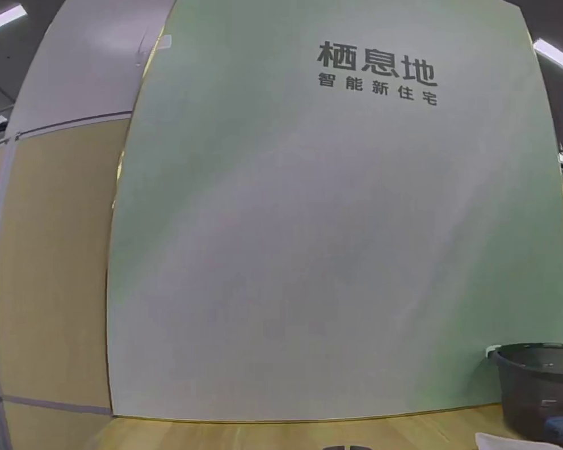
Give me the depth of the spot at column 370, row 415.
55.6cm
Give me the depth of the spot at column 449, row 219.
65.8cm
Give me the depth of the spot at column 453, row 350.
58.8cm
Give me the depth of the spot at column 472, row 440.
40.3cm
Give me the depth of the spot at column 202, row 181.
66.5cm
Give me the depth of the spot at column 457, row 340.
59.3cm
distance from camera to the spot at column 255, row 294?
61.2cm
